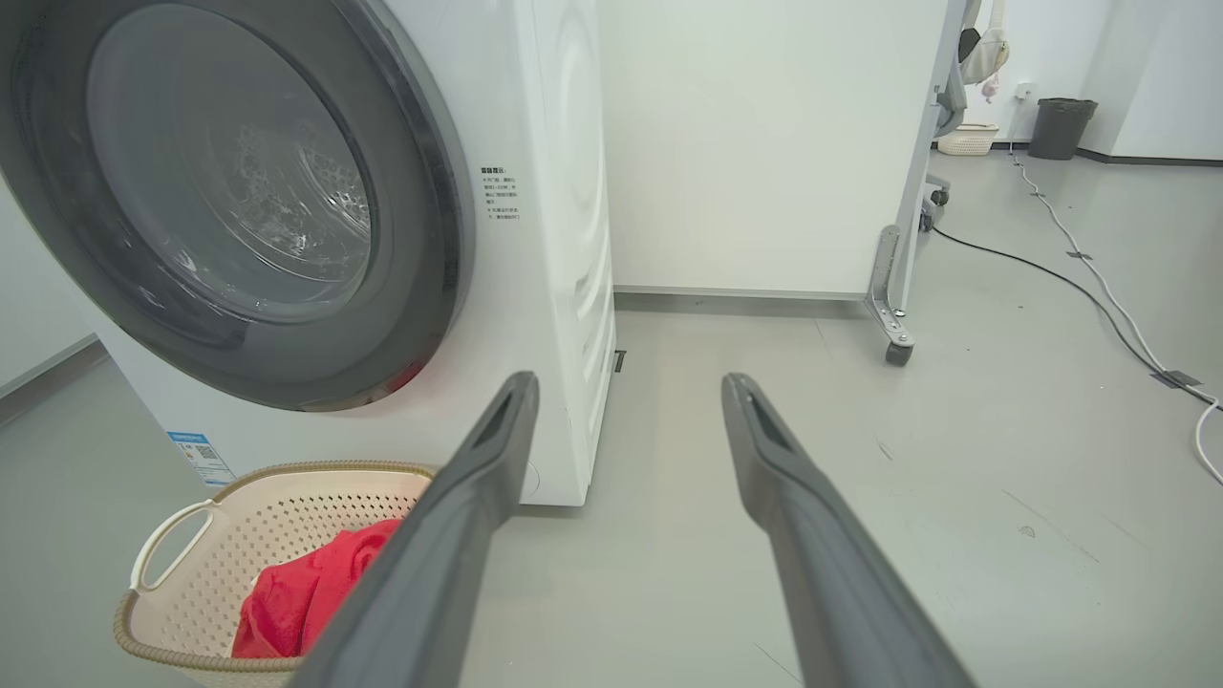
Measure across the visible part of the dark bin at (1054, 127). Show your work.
Actual span ≈ 22.7 cm
Edge pixels: (1035, 123), (1083, 133)
Span in pixels = √((1083 − 1035)² + (133 − 123)²) = 49 px
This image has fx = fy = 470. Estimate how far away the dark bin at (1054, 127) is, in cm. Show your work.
Depth = focal length × actual span ÷ span in pixels = 470 × 22.7 ÷ 49 = 217.7 cm
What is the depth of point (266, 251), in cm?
49.0
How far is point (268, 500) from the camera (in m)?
0.541
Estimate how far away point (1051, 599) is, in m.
0.493
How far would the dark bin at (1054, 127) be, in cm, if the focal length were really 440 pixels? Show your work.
Depth = focal length × actual span ÷ span in pixels = 440 × 22.7 ÷ 49 = 203.8 cm
